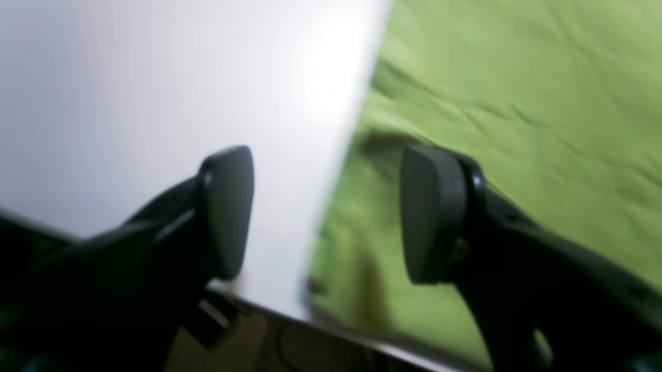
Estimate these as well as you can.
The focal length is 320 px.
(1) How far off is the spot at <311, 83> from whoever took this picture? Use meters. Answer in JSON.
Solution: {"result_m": 0.172}
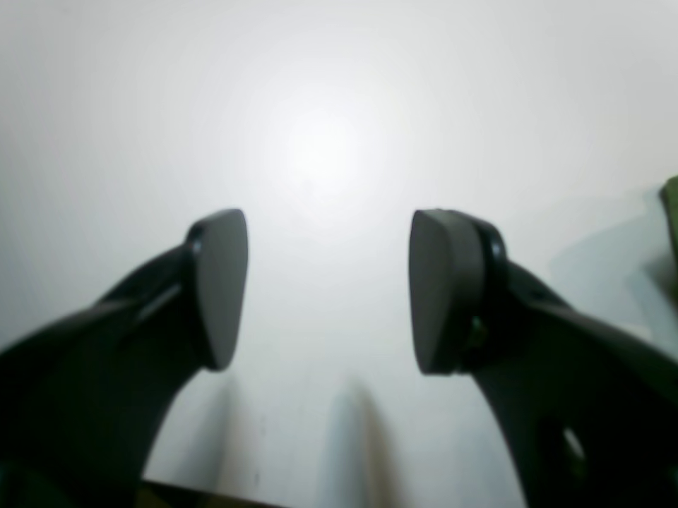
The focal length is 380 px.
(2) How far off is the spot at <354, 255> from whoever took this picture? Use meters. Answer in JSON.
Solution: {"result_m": 0.198}
